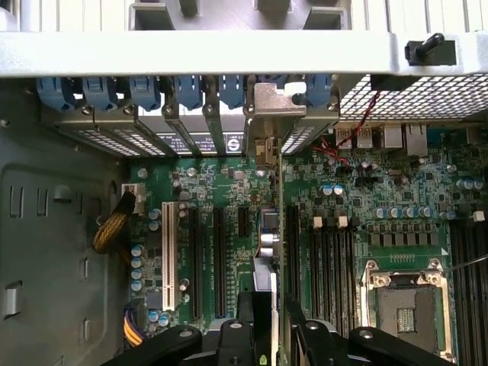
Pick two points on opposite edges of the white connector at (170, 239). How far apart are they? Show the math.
Physical span ≈ 8.6 cm
Endpoints: (170, 201), (170, 309)
Span in the image = 309 - 201 = 108 px
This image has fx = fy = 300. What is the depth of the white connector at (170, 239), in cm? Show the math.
Distance = focal length * physical span / span in the image = 300 * 8.6 / 108 = 23.9 cm
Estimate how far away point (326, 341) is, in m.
0.09
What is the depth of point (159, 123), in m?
0.16
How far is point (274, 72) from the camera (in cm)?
11.0
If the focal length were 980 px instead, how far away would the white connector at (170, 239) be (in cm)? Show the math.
Distance = focal length * physical span / span in the image = 980 * 8.6 / 108 = 78.0 cm
